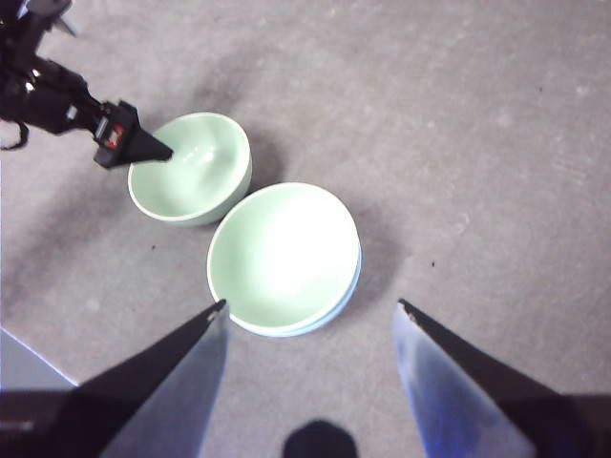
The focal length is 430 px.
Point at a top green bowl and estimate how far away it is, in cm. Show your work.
Pixel: (192, 190)
Endpoints: (130, 168), (251, 168)
Span in pixels = 251 - 130 = 121 px
Actual span ~ 13.1 cm
Distance = focal length * actual span / span in pixels = 430 * 13.1 / 121 = 46.6 cm
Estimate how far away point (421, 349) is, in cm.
10.7
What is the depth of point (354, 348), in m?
0.39
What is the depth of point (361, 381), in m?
0.38
